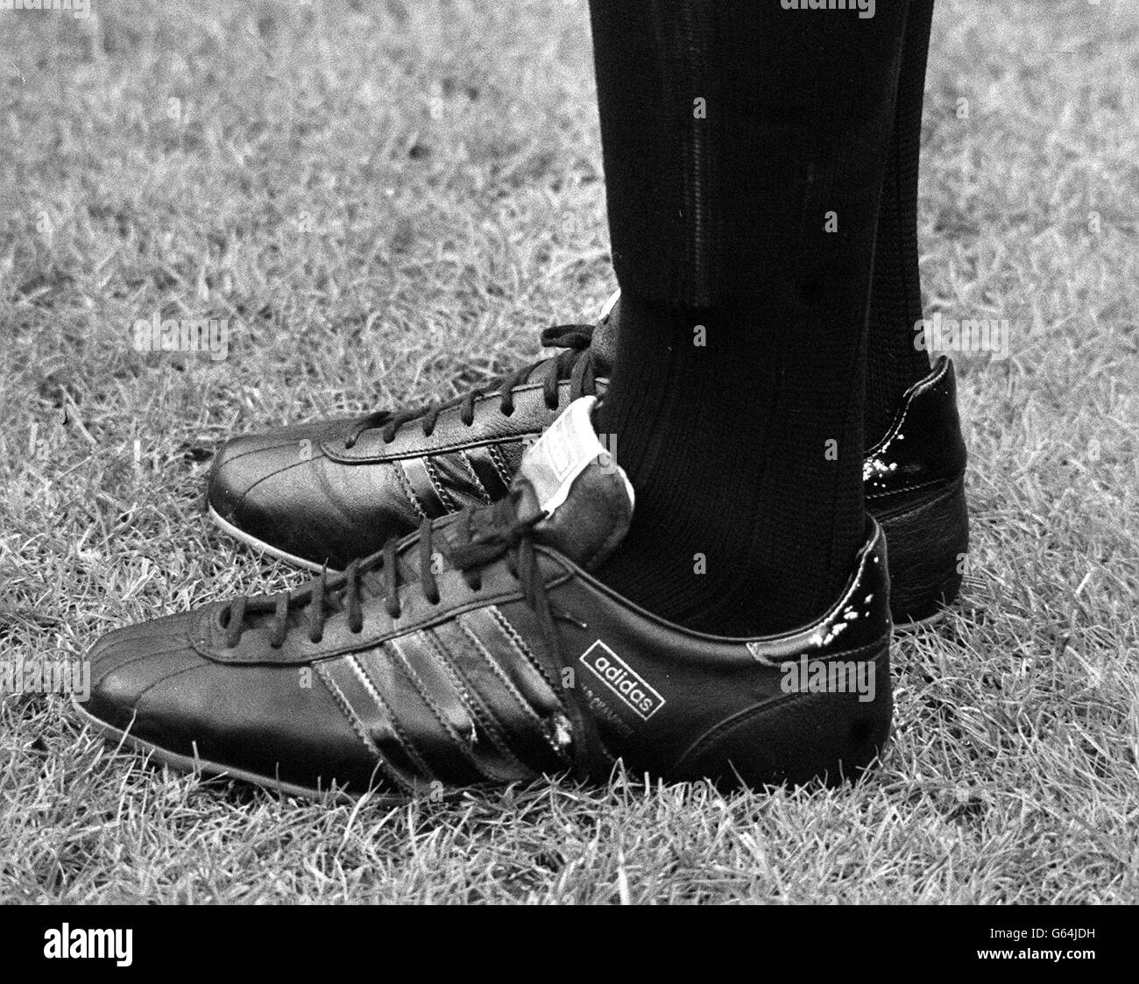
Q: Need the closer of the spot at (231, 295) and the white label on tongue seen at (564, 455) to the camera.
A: white label on tongue seen at (564, 455)
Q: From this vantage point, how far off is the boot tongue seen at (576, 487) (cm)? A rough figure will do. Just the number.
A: 76
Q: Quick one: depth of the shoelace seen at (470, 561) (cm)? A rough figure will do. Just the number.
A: 78
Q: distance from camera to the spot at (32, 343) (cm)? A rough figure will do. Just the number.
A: 108
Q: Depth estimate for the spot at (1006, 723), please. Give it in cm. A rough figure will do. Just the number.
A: 85
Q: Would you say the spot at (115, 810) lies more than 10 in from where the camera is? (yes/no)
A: yes
